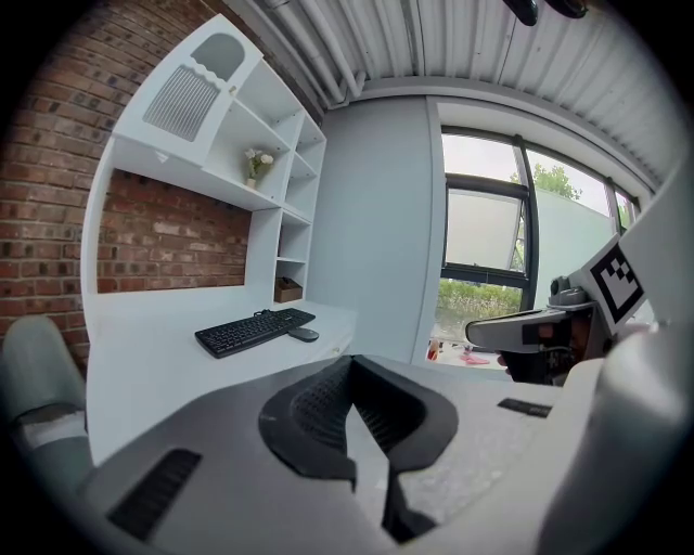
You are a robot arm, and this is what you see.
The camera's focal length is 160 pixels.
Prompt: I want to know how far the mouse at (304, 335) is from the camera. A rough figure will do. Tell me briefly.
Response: Close to 486 millimeters.

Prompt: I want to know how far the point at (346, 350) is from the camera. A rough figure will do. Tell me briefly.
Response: Close to 892 millimeters.

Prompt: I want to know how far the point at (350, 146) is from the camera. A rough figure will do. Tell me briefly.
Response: Close to 1198 millimeters.

